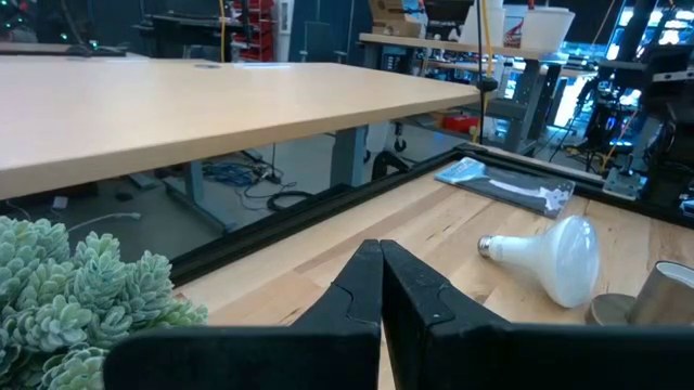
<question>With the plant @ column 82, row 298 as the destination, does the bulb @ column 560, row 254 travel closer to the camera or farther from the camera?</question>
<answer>Closer</answer>
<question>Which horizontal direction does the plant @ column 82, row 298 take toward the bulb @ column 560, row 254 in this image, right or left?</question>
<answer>Right</answer>
